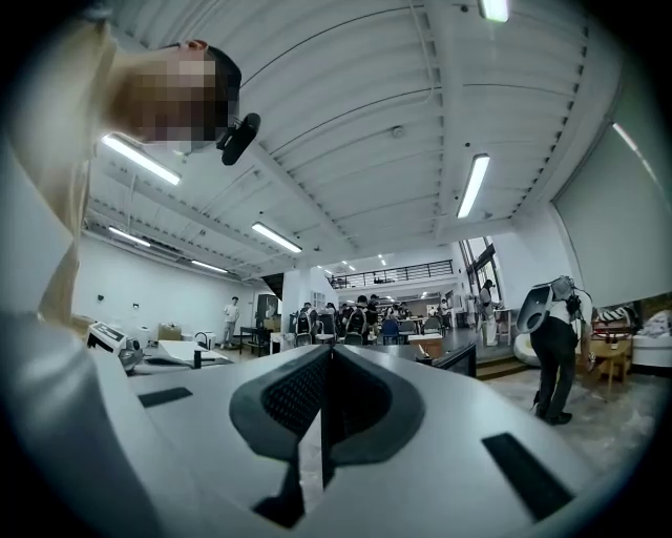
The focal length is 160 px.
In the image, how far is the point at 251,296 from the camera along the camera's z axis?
4878mm

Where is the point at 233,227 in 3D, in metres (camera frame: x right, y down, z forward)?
(-2.056, -0.767, 2.839)

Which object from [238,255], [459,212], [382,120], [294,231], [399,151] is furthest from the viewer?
[238,255]

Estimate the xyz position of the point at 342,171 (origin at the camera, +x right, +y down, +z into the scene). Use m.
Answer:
(0.086, -1.154, 1.791)

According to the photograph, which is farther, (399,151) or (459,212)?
(459,212)

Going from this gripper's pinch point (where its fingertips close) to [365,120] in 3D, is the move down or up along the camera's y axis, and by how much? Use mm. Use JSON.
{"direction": "up", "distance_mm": 1424}

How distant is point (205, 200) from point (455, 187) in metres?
3.83

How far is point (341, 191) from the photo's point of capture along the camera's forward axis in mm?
2116

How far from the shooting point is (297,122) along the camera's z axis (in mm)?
1184

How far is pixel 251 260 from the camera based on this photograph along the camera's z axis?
4.28m

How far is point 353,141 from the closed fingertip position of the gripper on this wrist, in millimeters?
1877

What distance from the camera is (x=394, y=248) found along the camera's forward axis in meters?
3.41

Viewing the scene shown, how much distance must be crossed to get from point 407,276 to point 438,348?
253.9 centimetres

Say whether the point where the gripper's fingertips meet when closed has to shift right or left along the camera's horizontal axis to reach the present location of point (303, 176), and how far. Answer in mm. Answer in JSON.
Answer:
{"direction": "left", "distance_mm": 395}

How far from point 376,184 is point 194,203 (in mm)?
2896

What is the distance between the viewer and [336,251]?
386.0cm

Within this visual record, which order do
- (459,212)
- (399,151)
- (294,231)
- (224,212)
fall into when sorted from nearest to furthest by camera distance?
(399,151) → (459,212) → (224,212) → (294,231)

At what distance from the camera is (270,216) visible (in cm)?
259.9

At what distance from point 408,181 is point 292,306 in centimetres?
364.1

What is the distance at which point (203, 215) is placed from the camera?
2327 mm

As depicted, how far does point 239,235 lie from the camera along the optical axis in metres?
3.05

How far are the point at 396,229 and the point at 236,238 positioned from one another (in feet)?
10.81

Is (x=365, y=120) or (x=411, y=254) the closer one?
(x=365, y=120)

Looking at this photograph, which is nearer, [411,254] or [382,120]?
[382,120]

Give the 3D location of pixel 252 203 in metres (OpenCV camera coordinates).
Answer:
(-1.303, -0.975, 2.234)

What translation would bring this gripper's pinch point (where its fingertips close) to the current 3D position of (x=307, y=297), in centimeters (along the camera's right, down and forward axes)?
(-69.7, 74.0, 371.2)

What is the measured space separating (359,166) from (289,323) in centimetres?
373.3
